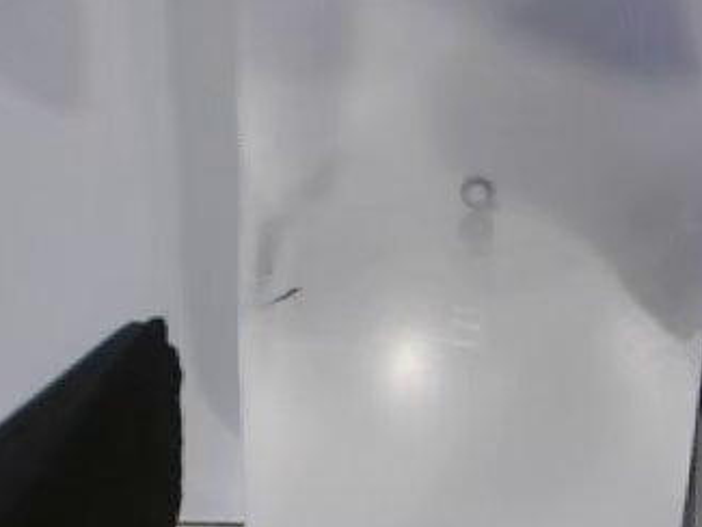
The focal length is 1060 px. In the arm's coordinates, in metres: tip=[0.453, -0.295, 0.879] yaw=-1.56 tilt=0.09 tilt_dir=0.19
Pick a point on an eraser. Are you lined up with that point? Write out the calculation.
Eraser: pixel (491, 160)
Going straight down, the gripper lands at: (474, 320)
Offset right in the image: about 0.002 m
Offset up in the image: about 0.022 m
Image right, in the arm's axes = (cos(yaw), sin(yaw)) = (cos(-1.56), sin(-1.56)) = (0.011, -1.000)
Image up, in the arm's axes = (-sin(yaw), cos(yaw)) = (1.000, 0.011)
Move = offset right * image right + offset up * image up = 0.002 * (0.011, -1.000) + 0.022 * (1.000, 0.011) = (0.022, -0.002) m
New position = tip + move = (0.453, -0.295) + (0.022, -0.002) = (0.475, -0.297) m
Length of the move = sqrt(0.022^2 + (-0.002)^2) = 0.022 m
Lined up (within 0.02 m)? 0.022 >= 0.02, so no
